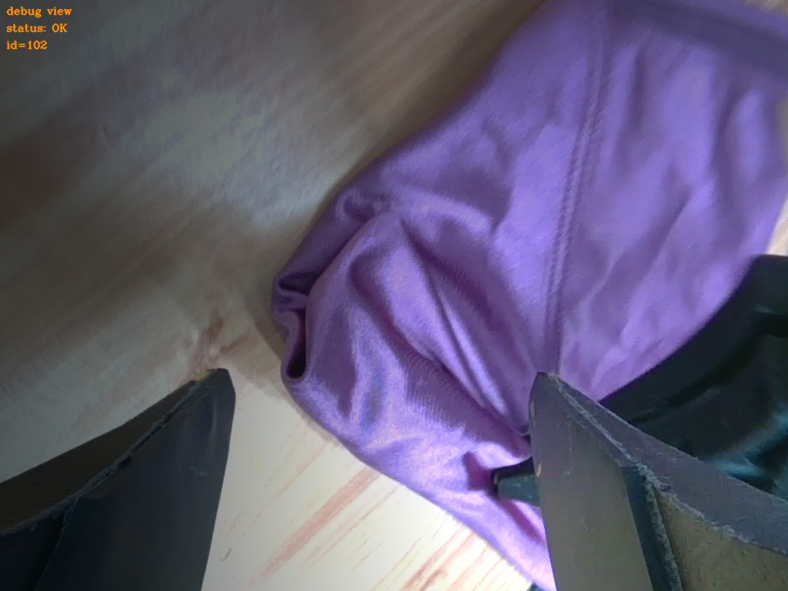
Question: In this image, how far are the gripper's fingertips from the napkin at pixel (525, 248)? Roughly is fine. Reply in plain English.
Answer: I'd put it at 11 cm.

